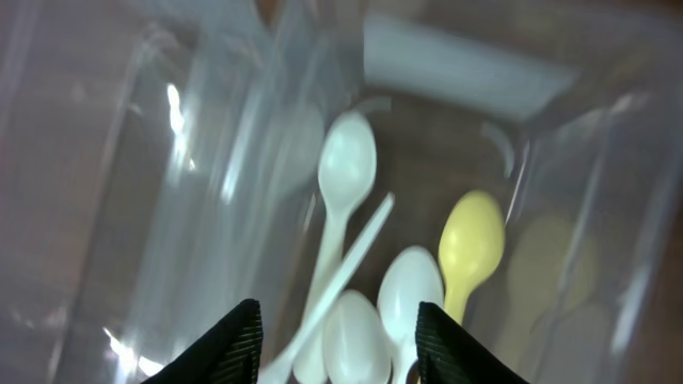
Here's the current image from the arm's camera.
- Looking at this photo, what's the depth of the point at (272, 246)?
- 218 millimeters or so.
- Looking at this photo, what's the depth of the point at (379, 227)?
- 208 millimeters or so.
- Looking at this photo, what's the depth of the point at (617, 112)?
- 191 millimeters or so.
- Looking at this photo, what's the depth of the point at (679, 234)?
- 185 millimeters or so.
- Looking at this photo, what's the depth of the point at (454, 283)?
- 189 millimeters or so.
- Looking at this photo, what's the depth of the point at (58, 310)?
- 240 millimeters or so.
